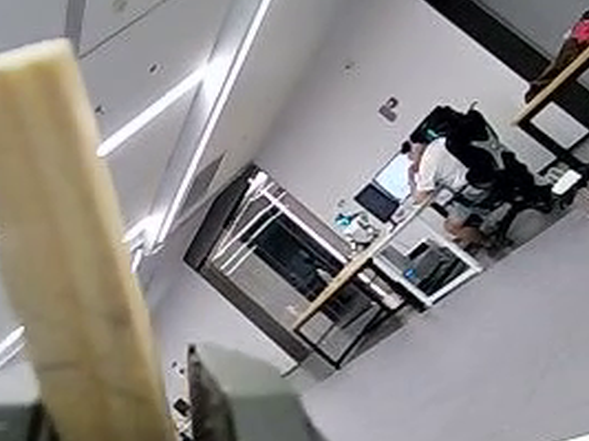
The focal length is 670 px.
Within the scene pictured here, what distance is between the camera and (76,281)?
7.2 cm

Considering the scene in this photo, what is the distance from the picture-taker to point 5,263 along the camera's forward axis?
70 millimetres

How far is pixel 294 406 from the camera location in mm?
81

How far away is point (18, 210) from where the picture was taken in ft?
0.228

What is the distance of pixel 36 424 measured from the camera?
0.075m

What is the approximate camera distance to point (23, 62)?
6.9 centimetres

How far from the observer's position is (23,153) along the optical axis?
0.227 ft

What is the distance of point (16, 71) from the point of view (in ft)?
0.223

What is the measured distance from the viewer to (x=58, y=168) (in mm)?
70
